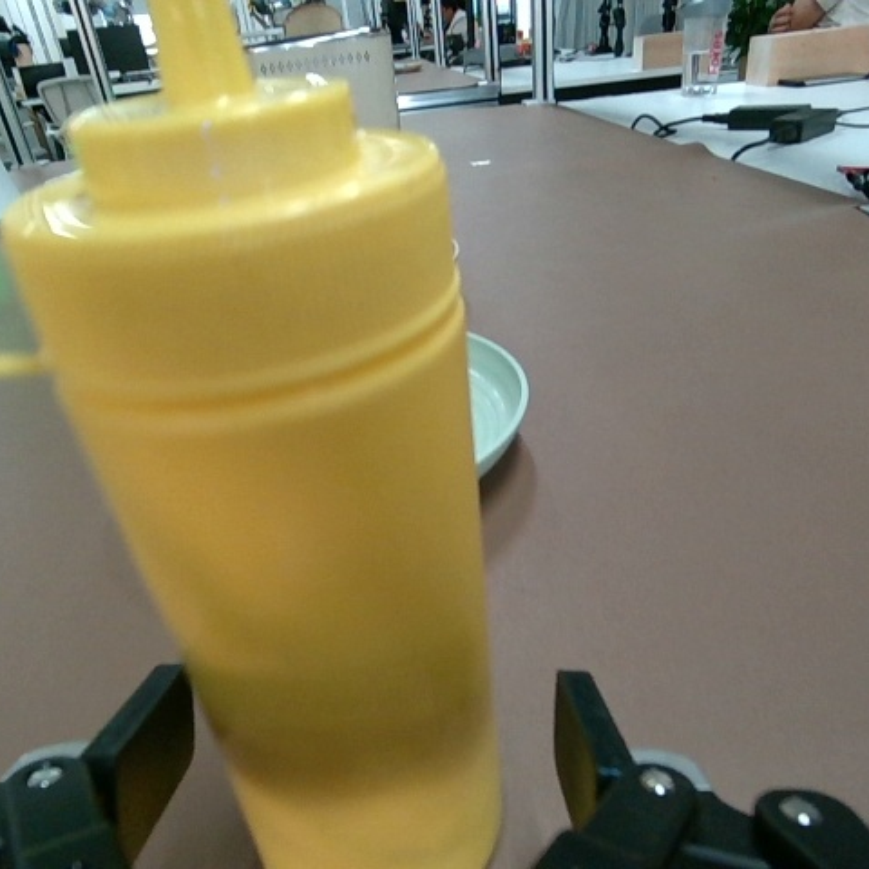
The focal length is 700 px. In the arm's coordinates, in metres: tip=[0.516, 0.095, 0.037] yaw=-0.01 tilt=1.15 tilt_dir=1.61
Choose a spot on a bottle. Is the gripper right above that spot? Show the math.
Bottle: pixel (277, 455)
Going straight down, the gripper lands at: (405, 808)
Gap right in the picture ~ 0.001 m
Gap up in the picture ~ -0.034 m (as if seen from straight overhead; perspective puts the point's pixel above the landing spot)
Picture right, in the arm's axes = (cos(yaw), sin(yaw)) = (cos(-0.01), sin(-0.01)) = (1.000, -0.010)
Picture up, in the arm's axes = (-sin(yaw), cos(yaw)) = (0.010, 1.000)
Move = gap right * picture right + gap up * picture up = 0.001 * (1.000, -0.010) + (-0.034) * (0.010, 1.000) = (0.001, -0.034) m
Target = tip + move = (0.516, 0.095) + (0.001, -0.034) = (0.517, 0.061) m
Length of the move = sqrt(0.001**2 + (-0.034)**2) = 0.034 m
Lined up (within 0.02 m)? 0.034 >= 0.02, so no
